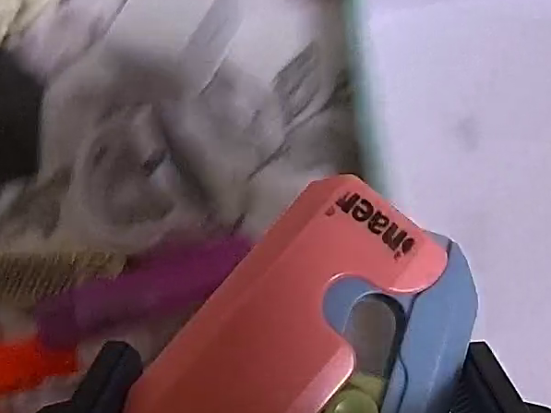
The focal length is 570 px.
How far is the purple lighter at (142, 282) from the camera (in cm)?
19.0
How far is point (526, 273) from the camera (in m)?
0.173
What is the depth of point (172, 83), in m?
0.232
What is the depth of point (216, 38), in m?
0.236
